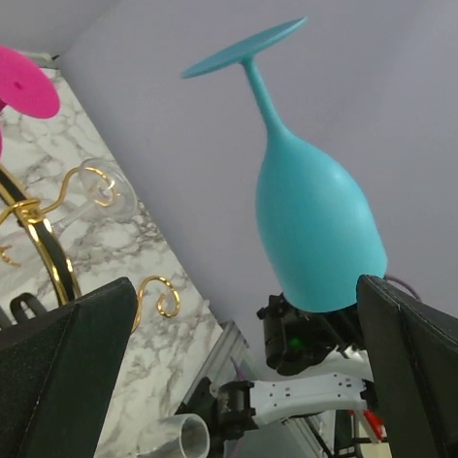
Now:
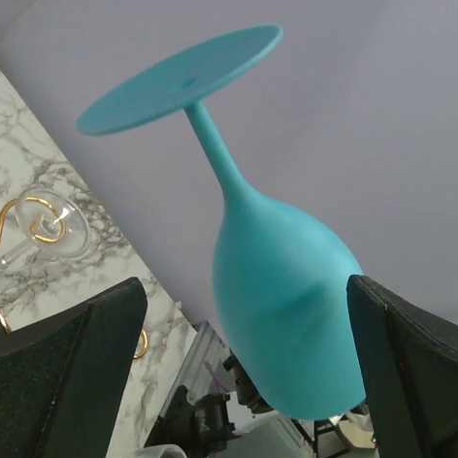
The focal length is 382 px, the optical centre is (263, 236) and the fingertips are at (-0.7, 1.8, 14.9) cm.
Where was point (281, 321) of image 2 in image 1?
[307, 237]
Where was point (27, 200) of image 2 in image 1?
[86, 169]
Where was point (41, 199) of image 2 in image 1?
[97, 169]
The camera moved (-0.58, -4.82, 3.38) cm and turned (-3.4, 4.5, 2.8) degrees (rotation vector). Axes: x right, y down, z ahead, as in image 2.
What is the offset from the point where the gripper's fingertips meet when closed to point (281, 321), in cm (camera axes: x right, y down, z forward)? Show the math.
Match in image 1: (307, 237)
Lens distortion: small
Corrected for the turn = (307, 237) rotated by (3.4, -4.5, -2.8) degrees = (276, 213)
Shift in y = 213 - 321 = -108 px
Pixels from centre = 213 - 236 = -23 px
Depth = (focal length * move down - pixels from centre * move ahead) / shift = (382 * (-4.82) - (-23) * 3.38) / (-108) = (-1841.24 - (-77.74)) / (-108) = -1763.5 / (-108) = 16.3 cm
Right of the camera = (x - centre x) * depth / focal length = (281 - 263) * 16.3 / 382 = 0.8 cm
Down from the camera = (y - centre y) * depth / focal length = (321 - 236) * 16.3 / 382 = 3.6 cm
Offset = (right, down, depth) - fingertips = (0.8, 3.6, 16.3) - (-0.7, 1.8, 14.9) = (1.5, 1.8, 1.4) cm
Would closing now pinch that exact spot? no
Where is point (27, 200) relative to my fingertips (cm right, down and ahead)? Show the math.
Match in image 1: (86, 169)
Lens distortion: small
Corrected for the turn = (86, 169) rotated by (3.4, -4.5, -2.8) degrees = (42, 152)
Shift in y = 152 - 200 = -48 px
Pixels from centre = 152 - 236 = -84 px
Depth = (focal length * move down - pixels from centre * move ahead) / shift = (382 * (-4.82) - (-84) * 3.38) / (-48) = (-1841.24 - (-283.92)) / (-48) = -1557.32 / (-48) = 32.4 cm
Right of the camera ~ -20.2 cm
Down from the camera ~ -3.1 cm
Offset = (right, down, depth) - fingertips = (-20.2, -3.1, 32.4) - (-0.7, 1.8, 14.9) = (-19.5, -4.9, 17.5) cm
Would closing now pinch that exact spot? no
